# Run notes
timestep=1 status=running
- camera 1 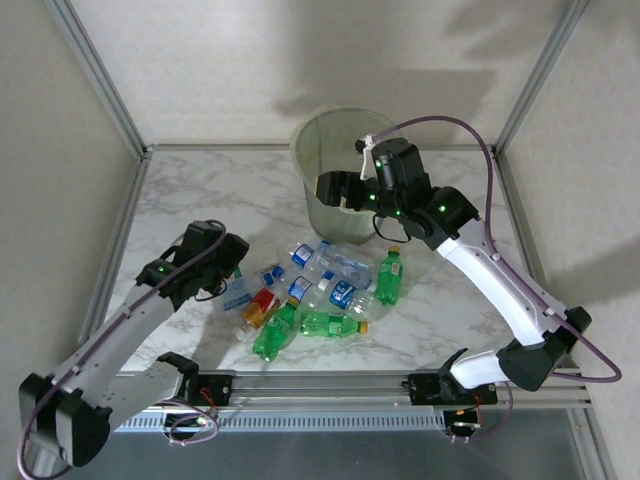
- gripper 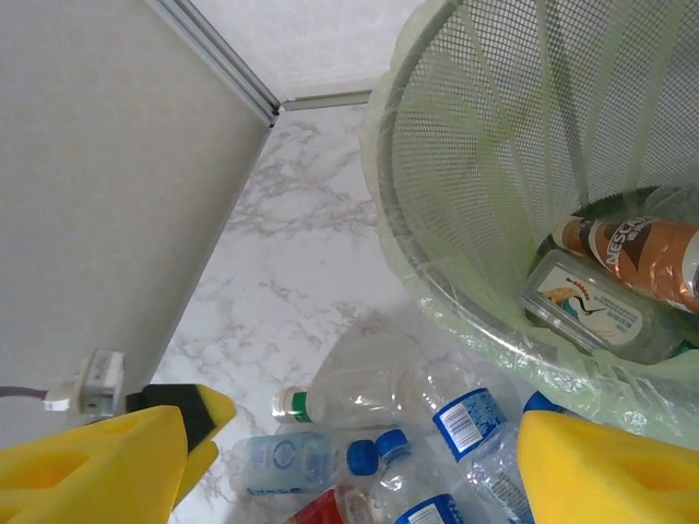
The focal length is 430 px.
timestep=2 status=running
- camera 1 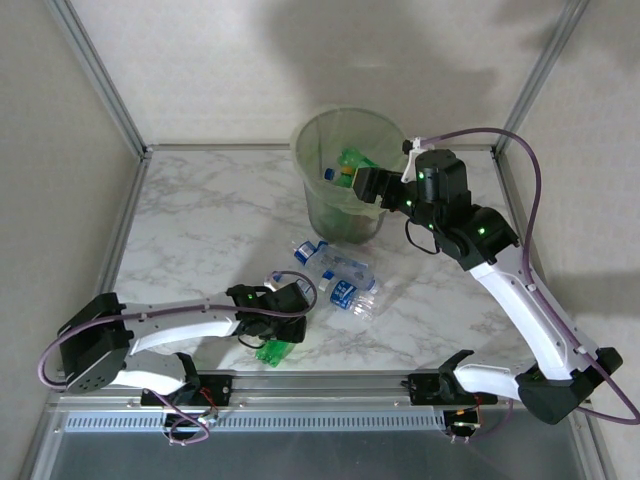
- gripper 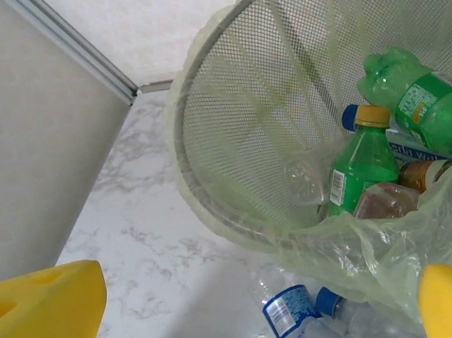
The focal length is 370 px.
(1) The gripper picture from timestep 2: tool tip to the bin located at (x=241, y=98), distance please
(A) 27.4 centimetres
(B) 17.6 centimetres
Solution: (A)
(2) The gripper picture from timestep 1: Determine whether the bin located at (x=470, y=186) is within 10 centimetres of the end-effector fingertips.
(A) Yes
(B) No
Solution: (B)
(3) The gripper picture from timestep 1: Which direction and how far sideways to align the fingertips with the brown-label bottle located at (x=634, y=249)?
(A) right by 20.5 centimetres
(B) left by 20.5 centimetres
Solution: (A)
